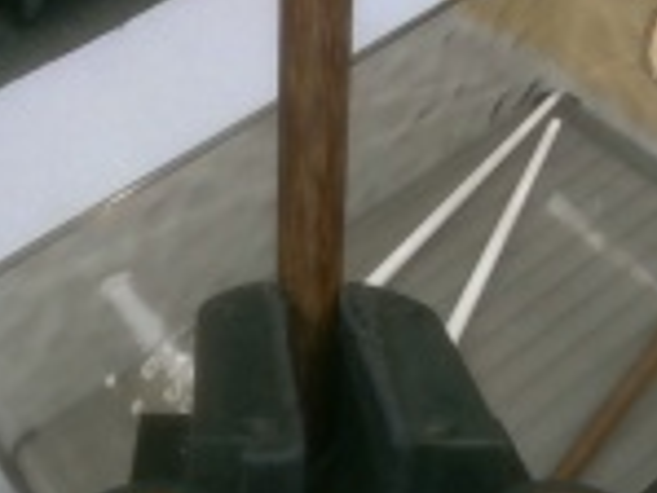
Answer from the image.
### how far apart the brown chopstick at 315,50 and pixel 169,323
Reply in plain English.
Somewhere around 25 centimetres.

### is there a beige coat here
No.

